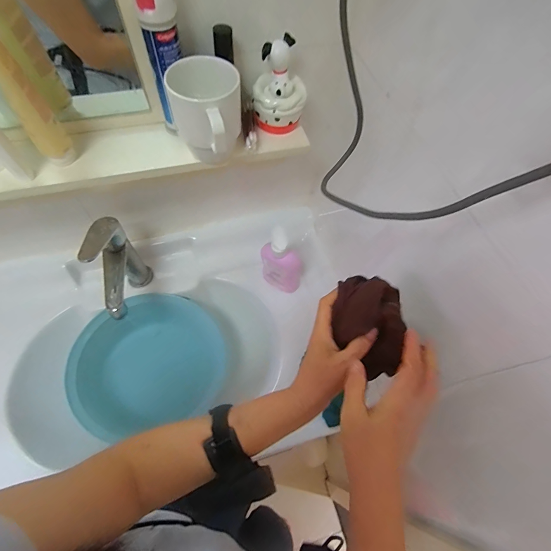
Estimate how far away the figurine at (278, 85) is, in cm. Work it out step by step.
Edges: (273, 41), (285, 134)
Real size ≈ 12.6 cm
Size in the image = √((285 − 273)² + (134 − 41)²) = 94 px
Focal length ≈ 320 px
Distance from the camera = focal length × real size ÷ size in the image = 320 × 12.6 ÷ 94 = 42.9 cm
